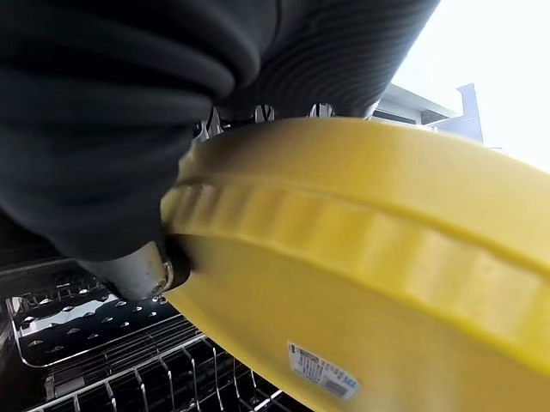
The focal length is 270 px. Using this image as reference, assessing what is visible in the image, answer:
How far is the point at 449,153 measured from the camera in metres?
0.06

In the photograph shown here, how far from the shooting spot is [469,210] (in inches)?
2.15

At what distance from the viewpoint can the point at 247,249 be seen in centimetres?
7.4

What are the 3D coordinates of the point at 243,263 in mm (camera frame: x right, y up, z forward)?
(-6, -13, 83)

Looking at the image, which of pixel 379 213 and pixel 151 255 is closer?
pixel 379 213

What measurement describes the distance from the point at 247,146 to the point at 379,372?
10.2cm

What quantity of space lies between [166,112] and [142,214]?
0.090ft

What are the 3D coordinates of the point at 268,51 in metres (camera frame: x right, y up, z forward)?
(0.001, 0.038, 0.061)

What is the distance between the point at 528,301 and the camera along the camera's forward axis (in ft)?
0.17

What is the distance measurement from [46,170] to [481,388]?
12.6 centimetres

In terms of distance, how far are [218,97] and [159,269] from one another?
60mm

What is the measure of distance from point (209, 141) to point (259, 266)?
4.4cm

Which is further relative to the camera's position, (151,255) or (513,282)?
(151,255)

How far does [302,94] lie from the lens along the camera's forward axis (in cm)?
8.5

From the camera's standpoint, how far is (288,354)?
15.6cm

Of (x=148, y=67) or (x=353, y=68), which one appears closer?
(x=148, y=67)

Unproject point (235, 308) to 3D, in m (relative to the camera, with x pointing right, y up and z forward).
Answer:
(-0.013, -0.043, 0.132)

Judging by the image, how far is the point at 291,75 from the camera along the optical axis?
0.246ft

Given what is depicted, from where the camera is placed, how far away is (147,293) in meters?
0.10

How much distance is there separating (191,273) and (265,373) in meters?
0.11

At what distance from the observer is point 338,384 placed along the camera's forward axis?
0.483ft
